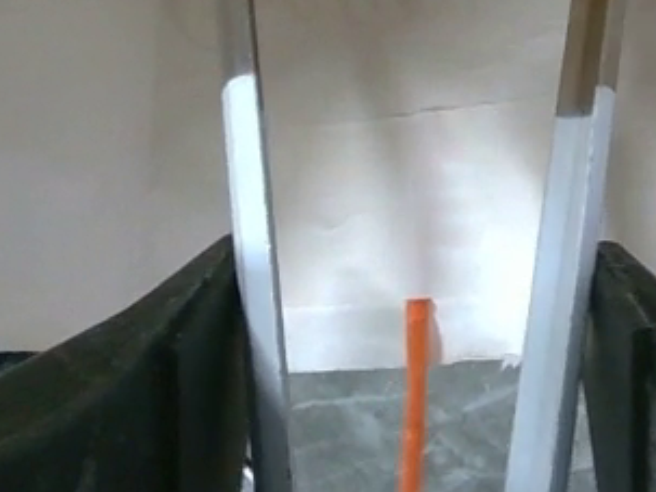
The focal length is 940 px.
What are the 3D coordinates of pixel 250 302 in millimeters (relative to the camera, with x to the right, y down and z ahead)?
(-10, 8, 136)

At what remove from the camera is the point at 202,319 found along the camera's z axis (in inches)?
4.63

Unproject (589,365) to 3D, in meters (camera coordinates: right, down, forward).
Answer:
(0.039, 0.018, 0.139)

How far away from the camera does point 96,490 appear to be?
8.7 centimetres

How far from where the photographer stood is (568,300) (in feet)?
0.43

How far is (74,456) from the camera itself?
0.271 feet

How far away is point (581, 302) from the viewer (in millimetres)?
132

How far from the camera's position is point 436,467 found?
1.037ft

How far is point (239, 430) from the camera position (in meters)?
0.14

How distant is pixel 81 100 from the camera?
0.626 ft

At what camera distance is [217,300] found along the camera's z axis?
125 mm
